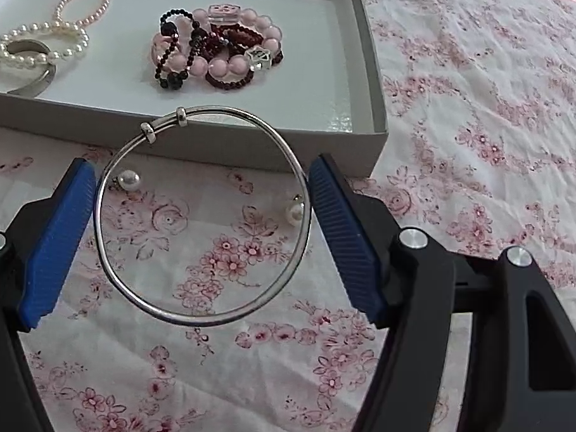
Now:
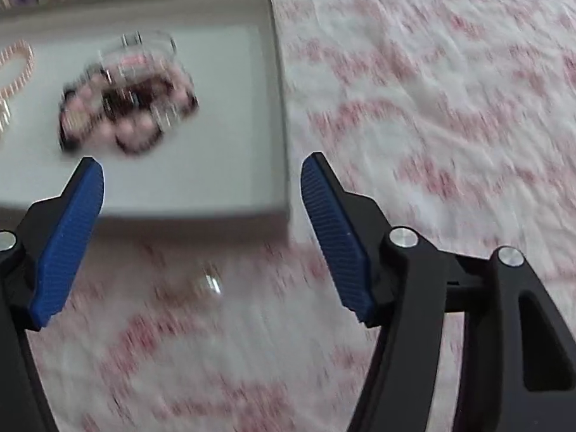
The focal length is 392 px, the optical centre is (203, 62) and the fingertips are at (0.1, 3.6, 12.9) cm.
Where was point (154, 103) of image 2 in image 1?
[246, 48]
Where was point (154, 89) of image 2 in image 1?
[243, 37]
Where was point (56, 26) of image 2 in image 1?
out of view
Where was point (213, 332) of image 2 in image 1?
[299, 258]
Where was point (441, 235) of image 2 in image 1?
[493, 195]
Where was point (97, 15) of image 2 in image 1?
out of view
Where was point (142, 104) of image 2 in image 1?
[234, 48]
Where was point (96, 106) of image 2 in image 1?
[185, 43]
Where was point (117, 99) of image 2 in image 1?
[206, 40]
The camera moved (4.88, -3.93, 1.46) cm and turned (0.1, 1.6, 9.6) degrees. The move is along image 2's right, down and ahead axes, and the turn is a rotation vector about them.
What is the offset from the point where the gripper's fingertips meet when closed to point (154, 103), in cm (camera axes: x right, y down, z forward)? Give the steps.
Same point in image 1: (246, 48)
Lens distortion: small
Corrected for the turn = (246, 48) rotated by (-0.1, -1.6, -9.6) degrees = (232, 43)
Disparity in x = 232 - 154 = 78 px
Pixels from centre = 232 - 203 = 29 px
Depth = (focal length · move right - pixels from centre · move ahead) / disparity = (392 · 4.88 - 29 · 1.46) / 78 = (1912.96 - 42.34) / 78 = 1870.62 / 78 = 24.0 cm
Right of the camera = (x - centre x) · depth / focal length = (154 - 203) · 24.0 / 392 = -3.0 cm
Down from the camera = (y - centre y) · depth / focal length = (103 - 62) · 24.0 / 392 = 2.5 cm
From the fingertips = (right, down, depth) - fingertips = (-3.0, 2.5, 24.0) - (0.1, 3.6, 12.9) = (-3.1, -1.1, 11.1) cm
Is that point where the fingertips would close? no
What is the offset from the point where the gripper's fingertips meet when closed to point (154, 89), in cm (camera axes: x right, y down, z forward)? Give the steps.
Same point in image 1: (243, 37)
Lens distortion: small
Corrected for the turn = (243, 37) rotated by (-0.1, -1.6, -9.6) degrees = (227, 32)
Disparity in x = 227 - 154 = 73 px
Pixels from centre = 227 - 203 = 24 px
Depth = (focal length · move right - pixels from centre · move ahead) / disparity = (392 · 4.88 - 24 · 1.46) / 73 = (1912.96 - 35.04) / 73 = 1877.92 / 73 = 25.7 cm
Right of the camera = (x - centre x) · depth / focal length = (154 - 203) · 25.7 / 392 = -3.2 cm
Down from the camera = (y - centre y) · depth / focal length = (89 - 62) · 25.7 / 392 = 1.8 cm
From the fingertips = (right, down, depth) - fingertips = (-3.2, 1.8, 25.7) - (0.1, 3.6, 12.9) = (-3.3, -1.8, 12.8) cm
Is that point where the fingertips would close? no
